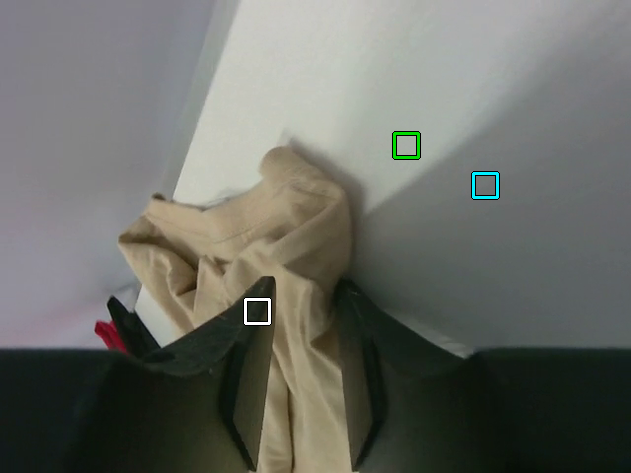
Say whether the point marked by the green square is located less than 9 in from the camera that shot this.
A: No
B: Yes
B
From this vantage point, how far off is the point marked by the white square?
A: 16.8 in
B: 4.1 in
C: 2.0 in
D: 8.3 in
B
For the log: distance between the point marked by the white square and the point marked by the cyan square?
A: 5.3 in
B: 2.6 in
B
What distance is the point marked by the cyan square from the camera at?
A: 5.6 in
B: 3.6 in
B
